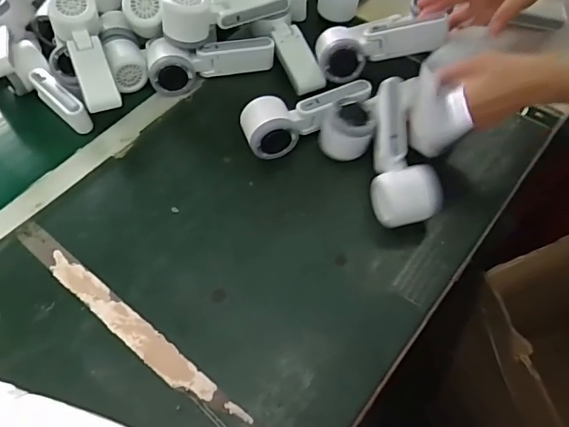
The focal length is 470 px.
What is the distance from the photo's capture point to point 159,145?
1.931 ft

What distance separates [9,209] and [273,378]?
35.8 cm

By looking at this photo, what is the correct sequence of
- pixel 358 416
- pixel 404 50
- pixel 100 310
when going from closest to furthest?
1. pixel 358 416
2. pixel 100 310
3. pixel 404 50

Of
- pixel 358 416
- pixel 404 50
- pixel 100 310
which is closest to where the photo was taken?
pixel 358 416

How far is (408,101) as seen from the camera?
526mm

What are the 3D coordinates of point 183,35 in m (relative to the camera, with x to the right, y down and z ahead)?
(-0.126, -0.224, 0.588)

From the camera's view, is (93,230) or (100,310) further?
(93,230)

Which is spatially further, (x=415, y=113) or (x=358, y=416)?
(x=415, y=113)

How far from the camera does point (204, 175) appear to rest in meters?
0.565

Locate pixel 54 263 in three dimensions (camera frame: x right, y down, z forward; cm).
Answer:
(-24.5, 5.3, 50.0)

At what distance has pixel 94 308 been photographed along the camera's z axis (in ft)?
1.555

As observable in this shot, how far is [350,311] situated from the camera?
479 millimetres

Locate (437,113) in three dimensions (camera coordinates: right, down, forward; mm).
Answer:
(157, -103, 485)

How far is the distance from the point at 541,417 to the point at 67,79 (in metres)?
0.716

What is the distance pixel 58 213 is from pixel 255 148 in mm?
236

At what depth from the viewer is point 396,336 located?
1.520 feet

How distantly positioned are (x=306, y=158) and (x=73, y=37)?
12.95 inches

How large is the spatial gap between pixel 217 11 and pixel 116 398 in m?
0.460

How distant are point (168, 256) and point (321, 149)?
0.218 m

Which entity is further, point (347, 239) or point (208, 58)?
point (208, 58)

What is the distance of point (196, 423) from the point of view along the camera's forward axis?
41.9cm

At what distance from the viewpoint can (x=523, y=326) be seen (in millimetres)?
954

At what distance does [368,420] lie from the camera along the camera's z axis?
3.419 feet
